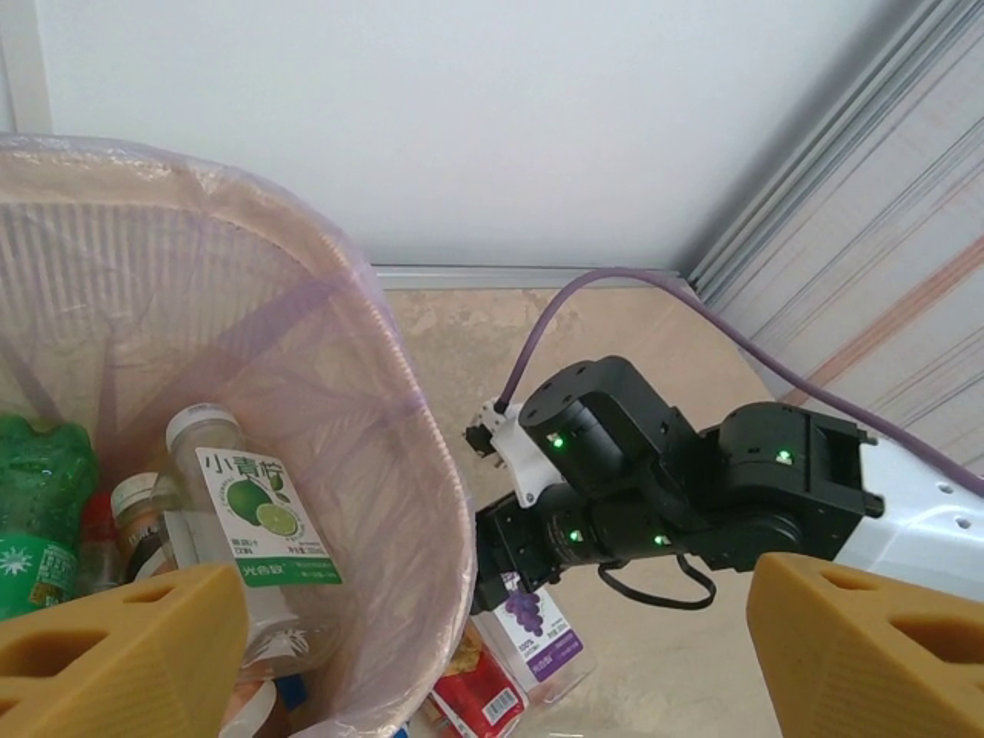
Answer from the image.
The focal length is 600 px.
Which vertical direction in the frame gets the bin at pixel (x=169, y=283) over to the white cap at pixel (x=131, y=491)? Answer: Down.
Gripper fingertips to the green plastic Sprite bottle, straight line: more than 60cm? Answer yes or no. Answer: No.
From the bin at pixel (x=169, y=283), is the gripper toward the right or left edge of the image? Answer: Right.
Judging by the picture, is the gripper right of the white cap at pixel (x=131, y=491) or left of it? Answer: Right.
